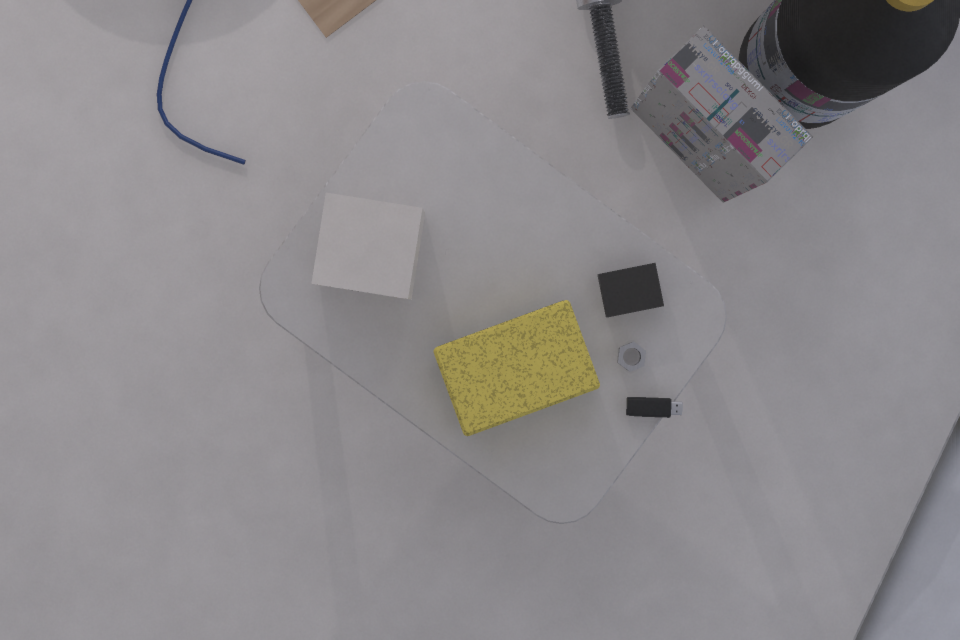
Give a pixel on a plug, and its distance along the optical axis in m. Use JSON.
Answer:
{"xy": [652, 407], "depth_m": 1.064}

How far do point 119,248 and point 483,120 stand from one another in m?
0.28

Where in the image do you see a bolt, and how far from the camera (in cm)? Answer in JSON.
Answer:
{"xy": [607, 55], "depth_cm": 117.1}

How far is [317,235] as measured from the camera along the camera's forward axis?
1.07 meters

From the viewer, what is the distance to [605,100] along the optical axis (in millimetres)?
1178

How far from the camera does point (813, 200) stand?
1.19 m

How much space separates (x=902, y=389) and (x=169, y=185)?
0.52 metres

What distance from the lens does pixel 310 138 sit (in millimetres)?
1193

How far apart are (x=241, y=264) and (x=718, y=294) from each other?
332 mm

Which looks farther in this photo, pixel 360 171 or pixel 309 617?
pixel 309 617

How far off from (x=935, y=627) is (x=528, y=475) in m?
0.26

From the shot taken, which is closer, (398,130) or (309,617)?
(398,130)

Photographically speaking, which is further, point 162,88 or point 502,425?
point 162,88

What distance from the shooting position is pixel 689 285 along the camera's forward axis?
107.1 centimetres

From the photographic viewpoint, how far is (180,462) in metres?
1.19

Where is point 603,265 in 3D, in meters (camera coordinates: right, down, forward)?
(0.075, -0.033, 1.071)

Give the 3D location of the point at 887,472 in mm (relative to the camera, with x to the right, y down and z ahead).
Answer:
(277, 104, 1194)

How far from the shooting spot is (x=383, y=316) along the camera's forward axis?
3.514 feet

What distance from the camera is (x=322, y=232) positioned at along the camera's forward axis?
101.9 centimetres
